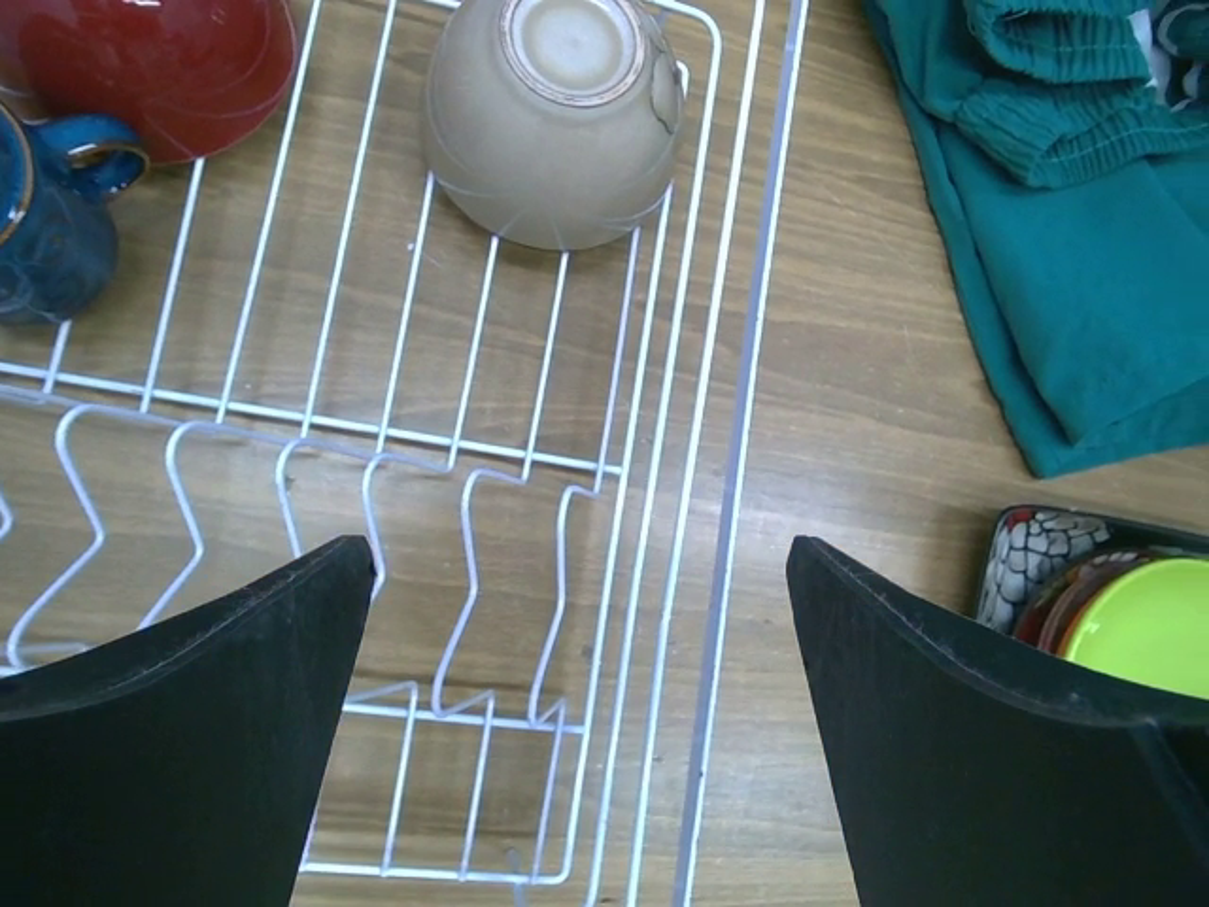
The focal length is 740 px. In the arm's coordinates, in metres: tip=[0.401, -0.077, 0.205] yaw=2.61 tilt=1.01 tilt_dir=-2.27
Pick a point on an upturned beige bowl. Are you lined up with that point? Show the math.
Upturned beige bowl: pixel (552, 118)
Spot straight below the gripper: (491, 550)
Gap right in the image ≈ 0.011 m
Gap up in the image ≈ 0.154 m
Image right, in the arm's axes = (cos(yaw), sin(yaw)) = (cos(2.61), sin(2.61)) = (-0.862, 0.507)
Image up, in the arm's axes = (-sin(yaw), cos(yaw)) = (-0.507, -0.862)
Move = gap right · image right + gap up · image up = 0.011 · (-0.862, 0.507) + 0.154 · (-0.507, -0.862) = (-0.088, -0.127) m
New position = tip + move = (0.401, -0.077) + (-0.088, -0.127) = (0.313, -0.204) m
Distance to move = √((-0.088)² + (-0.127)²) = 0.155 m
Lined up (within 0.02 m)? 0.155 ≥ 0.02, so no
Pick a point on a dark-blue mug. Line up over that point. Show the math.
Dark-blue mug: pixel (48, 218)
Spot straight below the gripper: (491, 550)
Gap right in the image ≈ -0.149 m
Gap up in the image ≈ 0.105 m
Image right, in the arm's axes = (cos(yaw), sin(yaw)) = (cos(2.61), sin(2.61)) = (-0.862, 0.507)
Image up, in the arm's axes = (-sin(yaw), cos(yaw)) = (-0.507, -0.862)
Move = gap right · image right + gap up · image up = -0.149 · (-0.862, 0.507) + 0.105 · (-0.507, -0.862) = (0.075, -0.166) m
New position = tip + move = (0.401, -0.077) + (0.075, -0.166) = (0.476, -0.243) m
Distance to move = √(0.075² + (-0.166)²) = 0.182 m
Lined up to begin with (within 0.02 m)? 0.182 ≥ 0.02, so no
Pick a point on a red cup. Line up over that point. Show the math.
Red cup: pixel (161, 67)
Spot straight below the gripper: (491, 550)
Gap right in the image ≈ -0.123 m
Gap up in the image ≈ 0.168 m
Image right, in the arm's axes = (cos(yaw), sin(yaw)) = (cos(2.61), sin(2.61)) = (-0.862, 0.507)
Image up, in the arm's axes = (-sin(yaw), cos(yaw)) = (-0.507, -0.862)
Move = gap right · image right + gap up · image up = -0.123 · (-0.862, 0.507) + 0.168 · (-0.507, -0.862) = (0.021, -0.207) m
New position = tip + move = (0.401, -0.077) + (0.021, -0.207) = (0.422, -0.284) m
Distance to move = √(0.021² + (-0.207)²) = 0.208 m
Lined up to begin with (within 0.02 m)? 0.208 ≥ 0.02, so no
